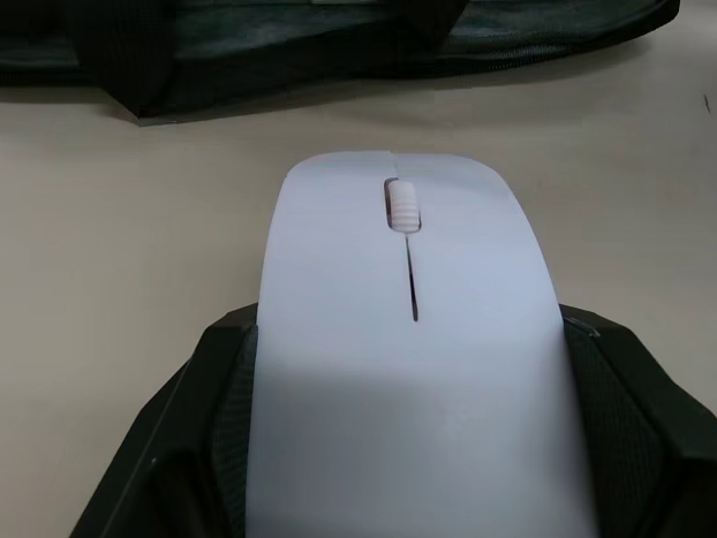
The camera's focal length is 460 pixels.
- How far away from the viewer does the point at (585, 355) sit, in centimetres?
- Somewhere near 7.2 cm.
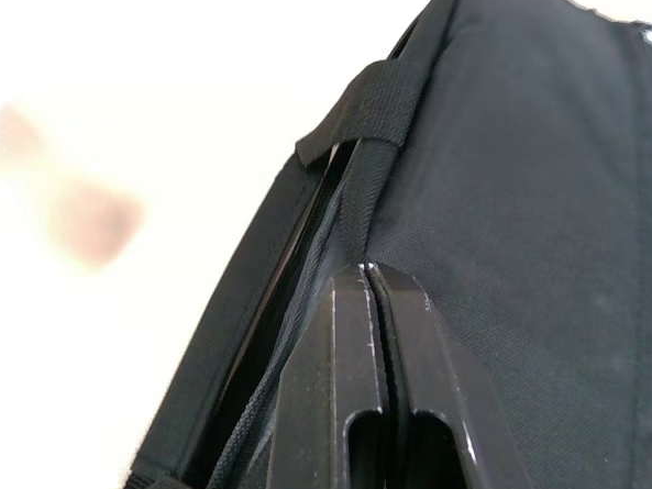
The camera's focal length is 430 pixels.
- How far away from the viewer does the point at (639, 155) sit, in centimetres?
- Somewhere near 16.5 cm.
